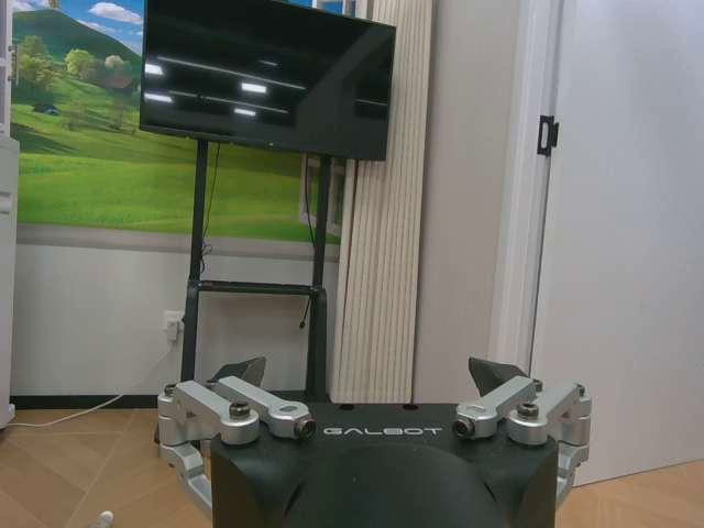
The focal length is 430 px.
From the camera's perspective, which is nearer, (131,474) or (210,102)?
(131,474)

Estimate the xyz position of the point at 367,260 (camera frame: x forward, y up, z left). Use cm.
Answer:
(192.1, 3.1, -9.5)

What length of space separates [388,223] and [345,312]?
442mm

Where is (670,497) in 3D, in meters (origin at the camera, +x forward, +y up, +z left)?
(1.500, -0.809, -1.136)

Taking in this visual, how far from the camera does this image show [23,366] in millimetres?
1770

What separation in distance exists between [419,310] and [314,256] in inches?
21.77

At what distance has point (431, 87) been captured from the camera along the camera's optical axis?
6.485ft

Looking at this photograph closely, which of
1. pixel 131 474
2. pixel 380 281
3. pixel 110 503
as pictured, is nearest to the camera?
pixel 110 503

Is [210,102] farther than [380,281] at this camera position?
No

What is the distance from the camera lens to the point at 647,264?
1.573 metres

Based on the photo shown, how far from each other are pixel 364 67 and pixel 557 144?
0.831 meters

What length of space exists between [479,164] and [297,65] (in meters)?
0.805

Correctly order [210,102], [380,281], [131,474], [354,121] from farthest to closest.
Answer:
[380,281] > [354,121] > [210,102] > [131,474]

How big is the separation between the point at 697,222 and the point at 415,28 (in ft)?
4.623

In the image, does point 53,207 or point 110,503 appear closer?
point 110,503

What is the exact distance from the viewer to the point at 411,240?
1965mm

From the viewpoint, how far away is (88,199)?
1772mm

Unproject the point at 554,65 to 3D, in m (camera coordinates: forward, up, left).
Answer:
(1.382, 0.654, -0.675)

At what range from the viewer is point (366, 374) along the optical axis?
196.4 centimetres

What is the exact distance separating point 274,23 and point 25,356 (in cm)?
168.4

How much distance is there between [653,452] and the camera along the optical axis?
167.0 cm

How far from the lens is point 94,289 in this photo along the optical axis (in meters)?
1.806

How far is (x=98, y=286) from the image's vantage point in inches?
71.24
